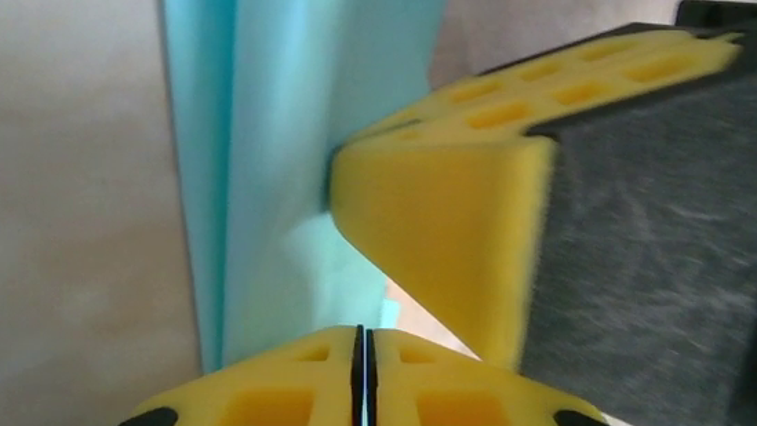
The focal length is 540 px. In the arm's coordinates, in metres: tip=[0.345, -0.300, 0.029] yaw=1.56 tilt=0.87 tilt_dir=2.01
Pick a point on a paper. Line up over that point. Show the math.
Paper: pixel (304, 28)
Spot straight below the gripper: (324, 335)
Error right in the image ≈ -0.010 m
Error up in the image ≈ 0.055 m
Image right, in the arm's axes = (cos(yaw), sin(yaw)) = (cos(1.56), sin(1.56)) = (0.011, 1.000)
Image up, in the arm's axes = (-sin(yaw), cos(yaw)) = (-1.000, 0.011)
Move = error right × image right + error up × image up = -0.010 × (0.011, 1.000) + 0.055 × (-1.000, 0.011) = (-0.055, -0.009) m
Target = tip + move = (0.345, -0.300) + (-0.055, -0.009) = (0.290, -0.309) m
Distance to move = √((-0.055)² + (-0.009)²) = 0.056 m
Lined up to begin with (within 0.02 m)? 0.056 ≥ 0.02, so no
